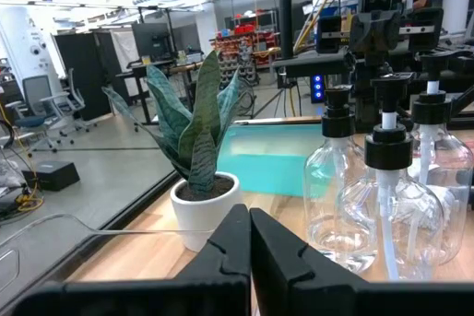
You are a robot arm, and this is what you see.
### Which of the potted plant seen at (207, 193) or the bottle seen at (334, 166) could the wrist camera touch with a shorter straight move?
the bottle

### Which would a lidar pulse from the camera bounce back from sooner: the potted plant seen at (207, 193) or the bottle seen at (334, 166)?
the bottle

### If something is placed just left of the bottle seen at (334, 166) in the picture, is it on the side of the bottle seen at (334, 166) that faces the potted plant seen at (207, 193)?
yes

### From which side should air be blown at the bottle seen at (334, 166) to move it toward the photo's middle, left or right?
right

